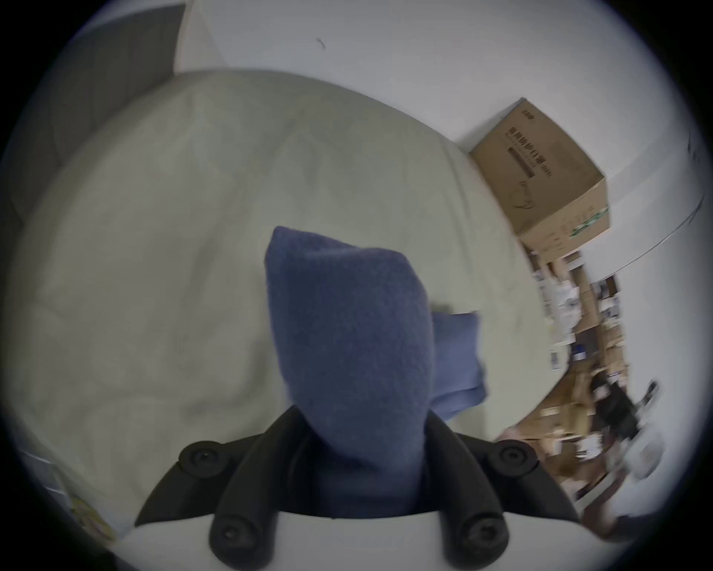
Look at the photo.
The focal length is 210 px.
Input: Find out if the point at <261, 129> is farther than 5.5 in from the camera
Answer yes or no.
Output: Yes.
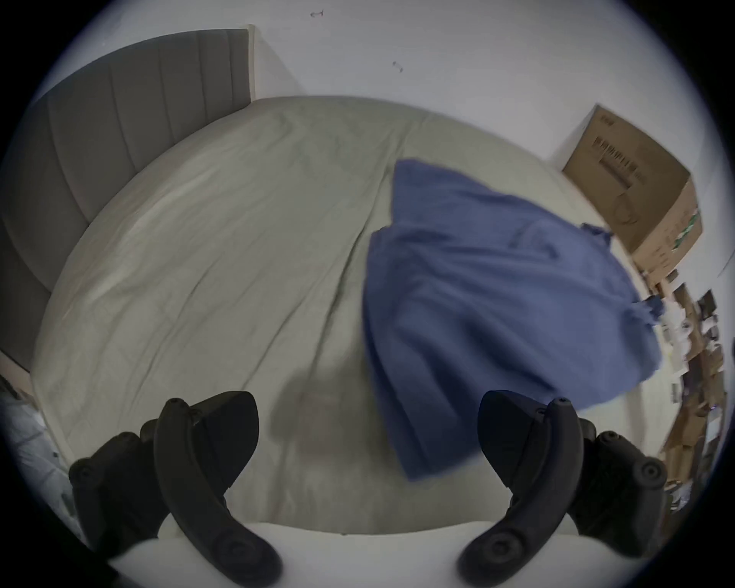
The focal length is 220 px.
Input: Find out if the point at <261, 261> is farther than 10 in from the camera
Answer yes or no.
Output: No.
